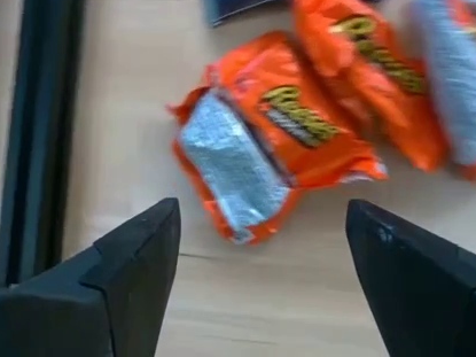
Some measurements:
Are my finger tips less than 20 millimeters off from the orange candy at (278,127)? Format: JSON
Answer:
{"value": false}
